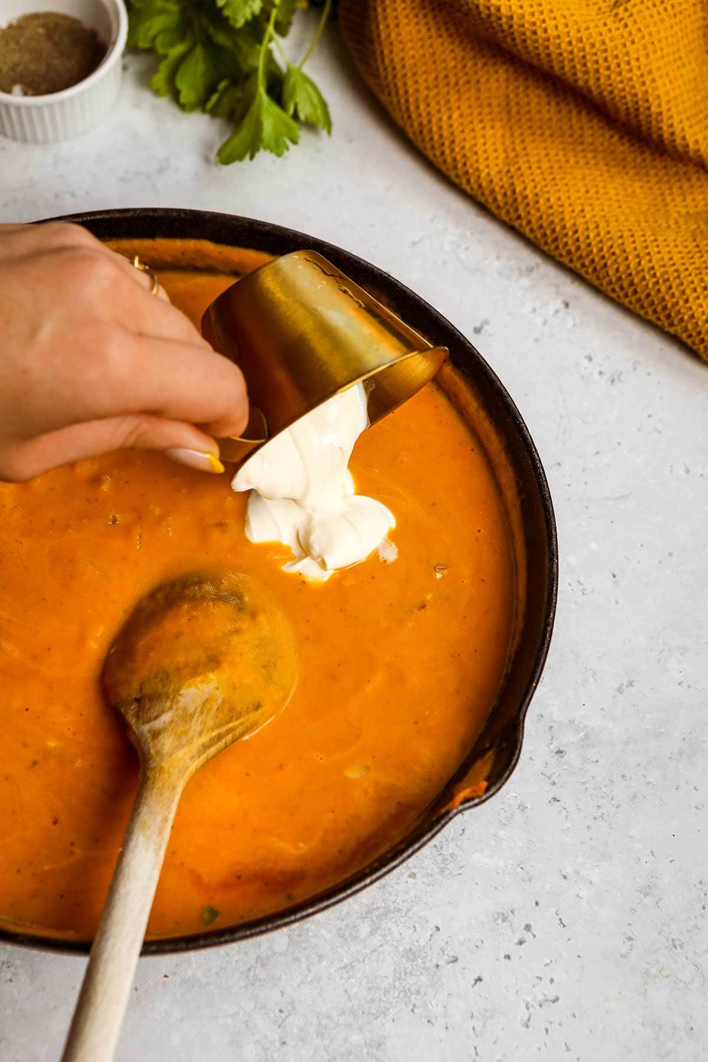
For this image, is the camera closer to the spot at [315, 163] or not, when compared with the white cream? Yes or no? No
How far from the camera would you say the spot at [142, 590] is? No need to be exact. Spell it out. Fifty-six centimetres
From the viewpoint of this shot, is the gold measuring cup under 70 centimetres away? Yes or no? Yes
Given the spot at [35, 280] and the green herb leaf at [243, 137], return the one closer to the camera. The spot at [35, 280]
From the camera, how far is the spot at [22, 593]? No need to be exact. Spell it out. Fifty-six centimetres
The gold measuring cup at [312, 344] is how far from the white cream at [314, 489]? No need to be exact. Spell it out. Six centimetres
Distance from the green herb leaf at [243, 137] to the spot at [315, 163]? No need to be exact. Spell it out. Five centimetres
